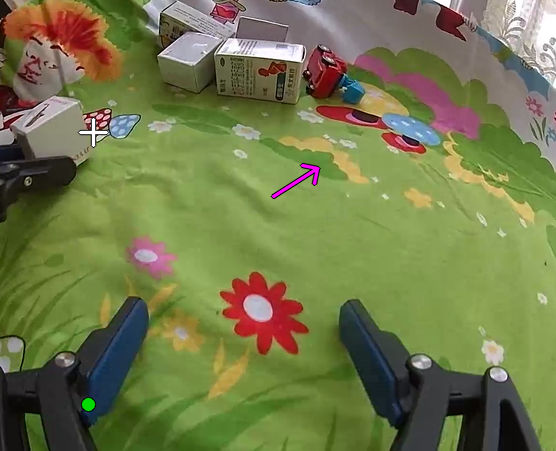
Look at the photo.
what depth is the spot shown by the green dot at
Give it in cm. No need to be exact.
Roughly 6 cm from the viewpoint.
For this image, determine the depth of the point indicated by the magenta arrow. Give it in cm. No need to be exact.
18 cm, roughly.
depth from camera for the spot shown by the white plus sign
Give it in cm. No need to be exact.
About 19 cm.
